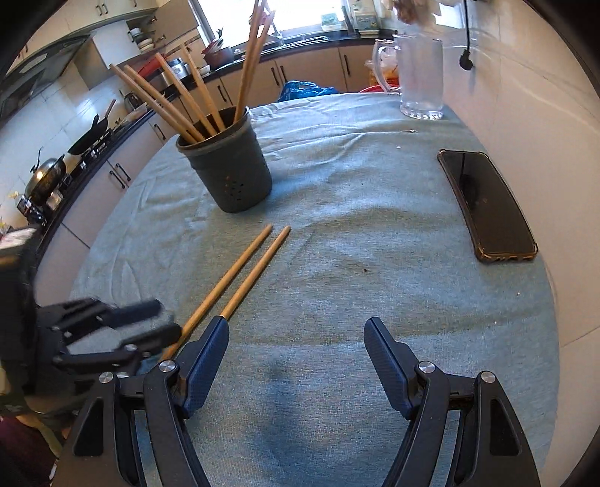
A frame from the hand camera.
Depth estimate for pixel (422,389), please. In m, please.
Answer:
0.065 meters.
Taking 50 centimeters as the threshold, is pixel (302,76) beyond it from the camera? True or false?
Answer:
True.
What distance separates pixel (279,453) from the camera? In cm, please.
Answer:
11.8 centimeters.
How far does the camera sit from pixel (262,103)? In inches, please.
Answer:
47.4 inches.
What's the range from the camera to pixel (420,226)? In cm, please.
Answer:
18.9 centimeters.
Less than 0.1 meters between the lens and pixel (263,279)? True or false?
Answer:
False.
